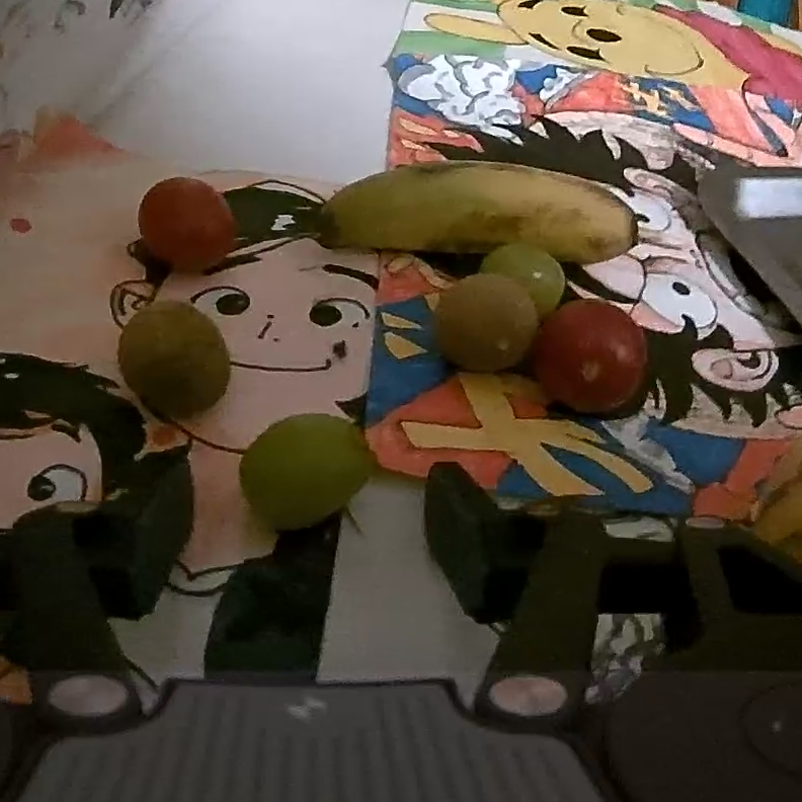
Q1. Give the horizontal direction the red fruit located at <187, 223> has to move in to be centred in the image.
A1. right

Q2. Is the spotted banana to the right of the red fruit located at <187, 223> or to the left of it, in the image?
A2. right

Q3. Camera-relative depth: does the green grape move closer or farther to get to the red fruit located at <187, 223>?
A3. farther

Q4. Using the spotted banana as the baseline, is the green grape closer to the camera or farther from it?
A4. closer

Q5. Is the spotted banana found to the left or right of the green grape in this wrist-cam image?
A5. right

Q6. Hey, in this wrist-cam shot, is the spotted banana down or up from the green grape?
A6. up

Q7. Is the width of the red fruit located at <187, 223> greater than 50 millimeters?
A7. no

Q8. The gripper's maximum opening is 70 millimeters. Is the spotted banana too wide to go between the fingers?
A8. no

